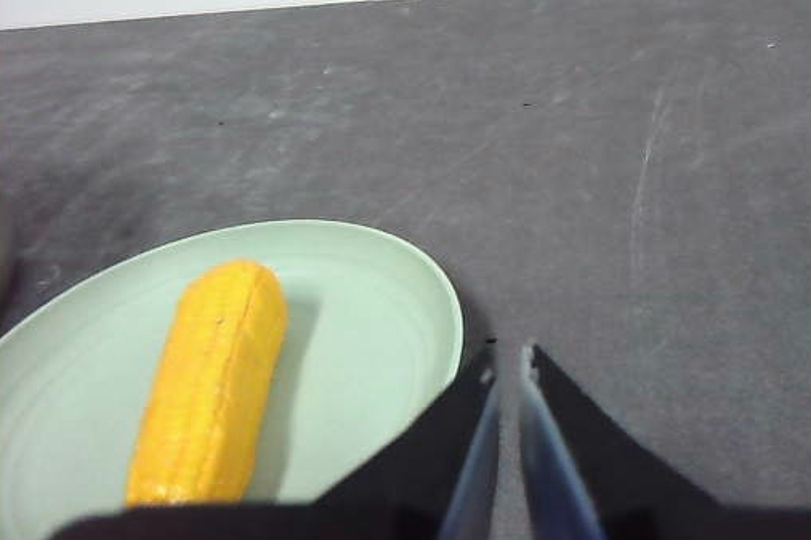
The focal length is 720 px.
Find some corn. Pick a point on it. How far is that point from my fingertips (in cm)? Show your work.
Where the fingertips would meet: pixel (510, 365), depth ~ 13.4 cm
Corn: pixel (207, 399), depth ~ 24.7 cm
Forward = object depth - fingertip depth = 24.7 - 13.4 = 11.3 cm
Right of the fingertips ~ -10.3 cm
Down from the fingertips ~ 3.3 cm
Total distance = sqrt(forward**2 + right**2 + down**2) = sqrt(11.3**2 + (-10.3)**2 + 3.3**2) = 15.6 cm
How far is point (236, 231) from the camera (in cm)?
36.0
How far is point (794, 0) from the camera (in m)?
0.639
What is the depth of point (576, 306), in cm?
32.7
